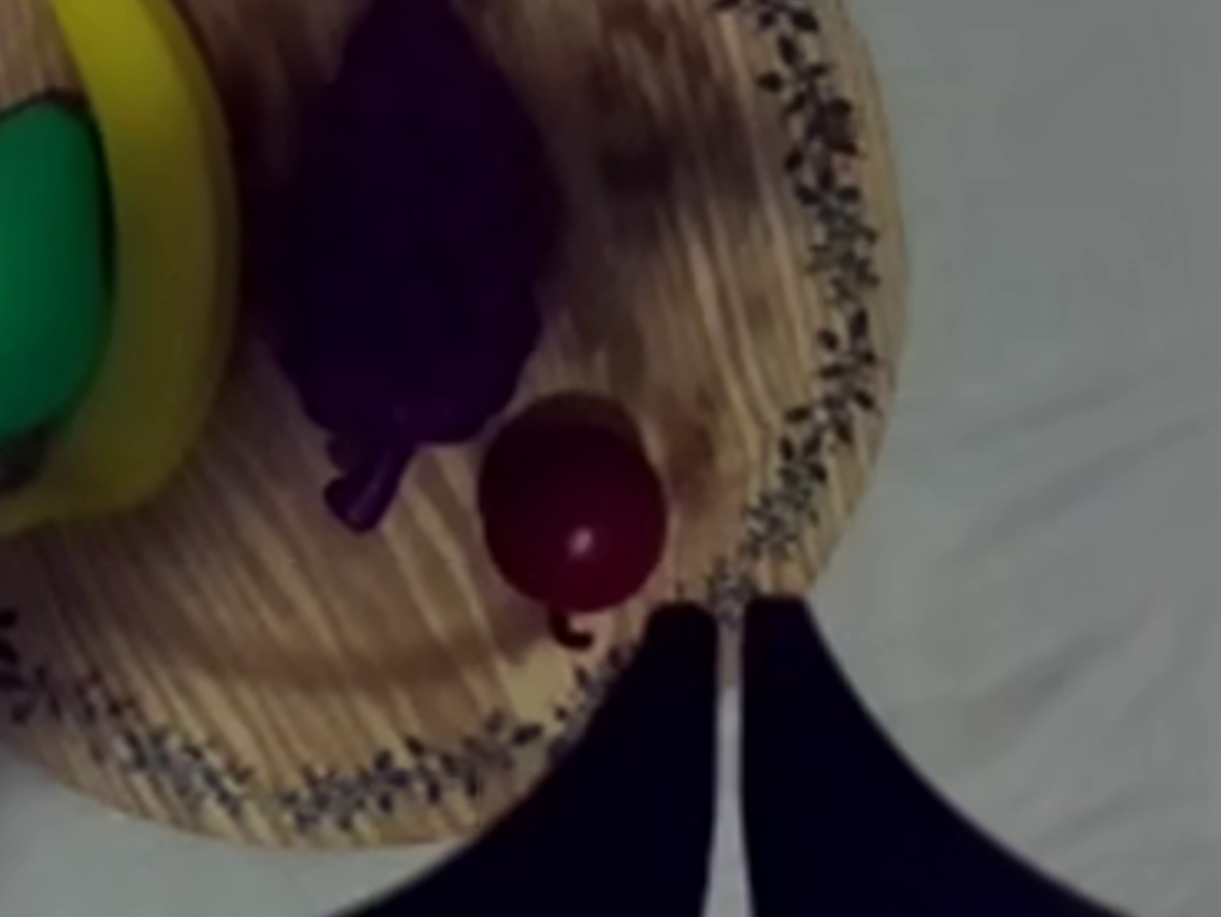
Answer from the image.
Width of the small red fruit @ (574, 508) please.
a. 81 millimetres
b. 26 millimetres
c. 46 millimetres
c
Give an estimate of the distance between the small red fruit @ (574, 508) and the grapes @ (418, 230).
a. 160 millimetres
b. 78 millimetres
b
